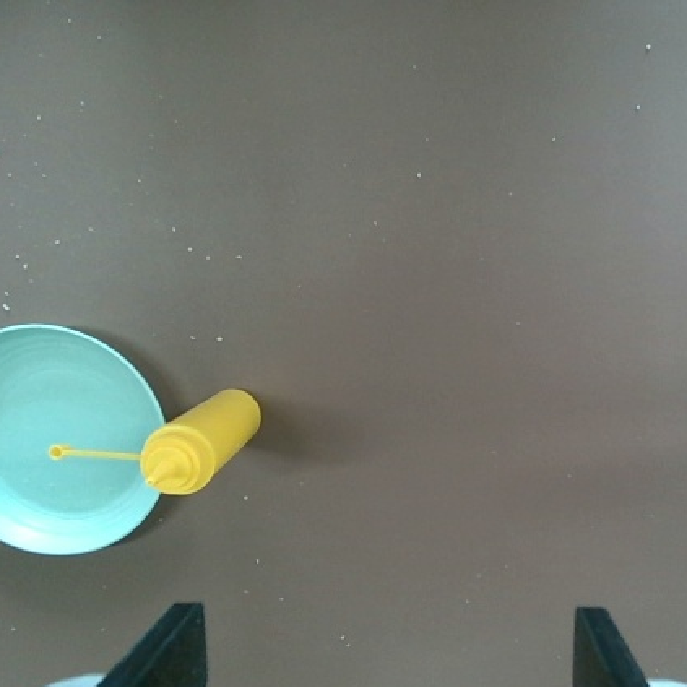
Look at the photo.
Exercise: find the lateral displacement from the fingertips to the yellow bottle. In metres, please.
left by 0.148 m
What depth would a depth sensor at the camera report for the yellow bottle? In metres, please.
0.395 m
